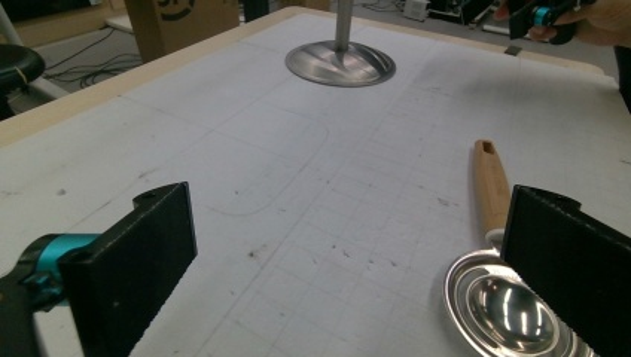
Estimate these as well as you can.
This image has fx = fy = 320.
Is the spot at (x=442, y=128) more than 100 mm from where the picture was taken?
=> yes
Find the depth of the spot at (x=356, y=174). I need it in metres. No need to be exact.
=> roughly 0.26 m
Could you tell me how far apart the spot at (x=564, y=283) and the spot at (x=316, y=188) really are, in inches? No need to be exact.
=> roughly 7 in
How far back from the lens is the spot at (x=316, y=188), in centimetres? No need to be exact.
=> roughly 25 cm
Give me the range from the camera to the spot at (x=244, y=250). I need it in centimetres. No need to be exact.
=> roughly 20 cm
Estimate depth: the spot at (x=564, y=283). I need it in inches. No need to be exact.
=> roughly 3 in
